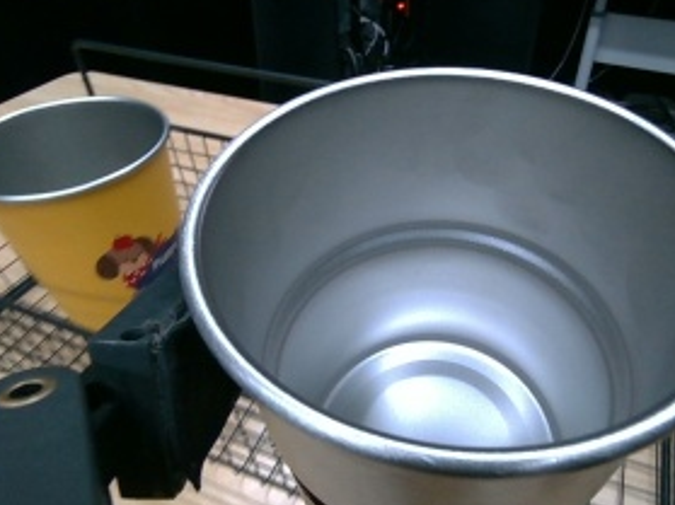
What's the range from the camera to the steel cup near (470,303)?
approx. 12.2 cm
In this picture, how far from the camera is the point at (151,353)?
approx. 6.8 cm
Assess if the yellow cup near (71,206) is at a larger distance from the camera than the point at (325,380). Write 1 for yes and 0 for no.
1
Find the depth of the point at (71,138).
approx. 27.1 cm
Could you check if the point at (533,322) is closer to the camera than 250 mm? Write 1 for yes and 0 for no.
1
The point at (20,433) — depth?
approx. 5.9 cm
